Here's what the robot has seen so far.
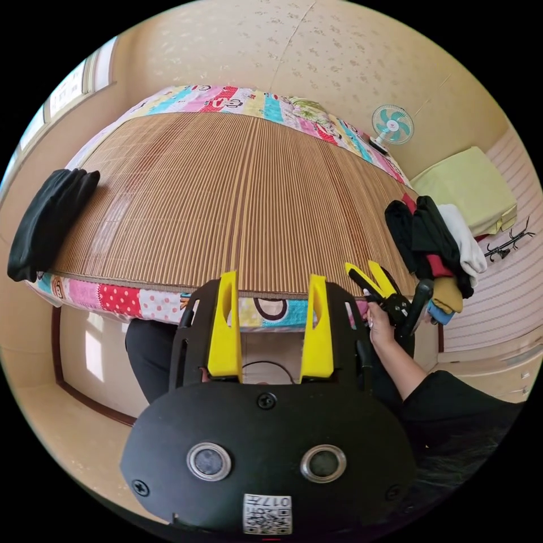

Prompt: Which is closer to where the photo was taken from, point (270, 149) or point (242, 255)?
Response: Between point (270, 149) and point (242, 255), the one closer to the camera is point (242, 255).

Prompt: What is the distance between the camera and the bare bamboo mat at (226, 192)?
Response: The camera depth at the bare bamboo mat at (226, 192) is 0.374 m.

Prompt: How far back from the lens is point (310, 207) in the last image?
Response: The z-distance from the camera to point (310, 207) in the last image is 0.450 m.

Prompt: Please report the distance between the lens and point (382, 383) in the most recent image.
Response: Measured from the camera, point (382, 383) in the most recent image is 0.362 m away.

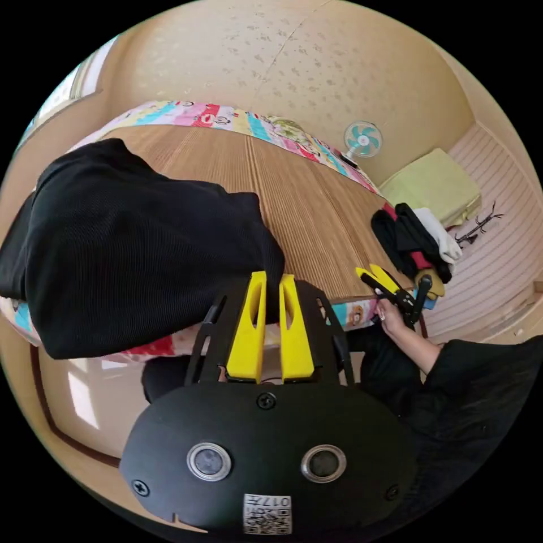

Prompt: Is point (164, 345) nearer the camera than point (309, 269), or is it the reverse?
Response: When point (164, 345) and point (309, 269) are compared by distance to the camera, the closer is point (164, 345).

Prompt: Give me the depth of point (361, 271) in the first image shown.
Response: In camera coordinates, point (361, 271) in the first image shown has a depth of 0.394 m.

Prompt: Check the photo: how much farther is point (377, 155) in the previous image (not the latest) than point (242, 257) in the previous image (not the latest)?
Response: Depth-wise, point (377, 155) in the previous image (not the latest) exceeds point (242, 257) in the previous image (not the latest) by 0.606 m.

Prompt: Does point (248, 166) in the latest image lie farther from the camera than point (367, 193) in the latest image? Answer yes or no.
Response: no

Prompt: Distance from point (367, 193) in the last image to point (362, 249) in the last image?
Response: The vector from point (362, 249) in the last image to point (367, 193) in the last image has a length of 0.824 m.

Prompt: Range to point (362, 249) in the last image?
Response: Measured from the camera, point (362, 249) in the last image is 0.553 m away.

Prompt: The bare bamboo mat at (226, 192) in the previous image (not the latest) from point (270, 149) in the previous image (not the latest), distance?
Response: Measured in 3D, the distance from the bare bamboo mat at (226, 192) in the previous image (not the latest) to point (270, 149) in the previous image (not the latest) is 0.317 m.

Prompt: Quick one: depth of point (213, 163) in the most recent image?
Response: The distance between the lens and point (213, 163) in the most recent image is 0.427 m.

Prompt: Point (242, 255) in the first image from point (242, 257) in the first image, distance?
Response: Going straight from point (242, 255) in the first image to point (242, 257) in the first image covers 0.004 m.

